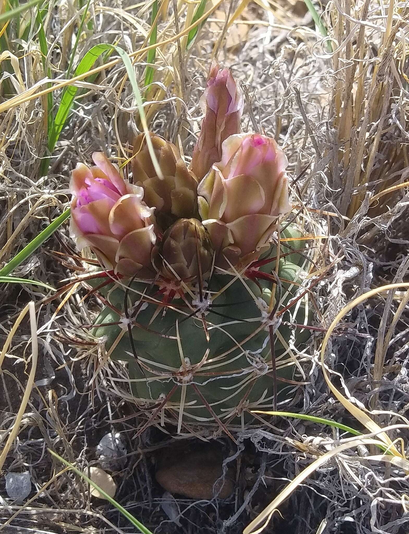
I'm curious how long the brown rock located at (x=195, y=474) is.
3.3 cm
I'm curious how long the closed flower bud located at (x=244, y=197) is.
4.4 cm
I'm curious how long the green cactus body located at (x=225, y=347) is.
7.1 cm
